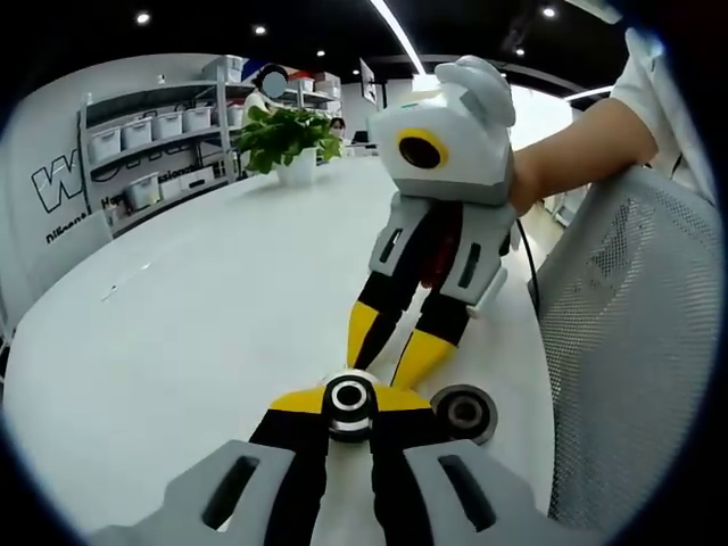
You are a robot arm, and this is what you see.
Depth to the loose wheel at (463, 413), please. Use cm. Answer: Roughly 10.4 cm.
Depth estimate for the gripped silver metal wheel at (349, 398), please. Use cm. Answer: Roughly 12.0 cm.
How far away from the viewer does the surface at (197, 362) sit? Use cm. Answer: Roughly 15.6 cm.
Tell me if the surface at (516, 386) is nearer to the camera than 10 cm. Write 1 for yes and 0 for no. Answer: 0
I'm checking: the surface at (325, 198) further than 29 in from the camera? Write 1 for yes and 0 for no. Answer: 0
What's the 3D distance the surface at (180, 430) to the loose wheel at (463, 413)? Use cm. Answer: Roughly 17.8 cm.
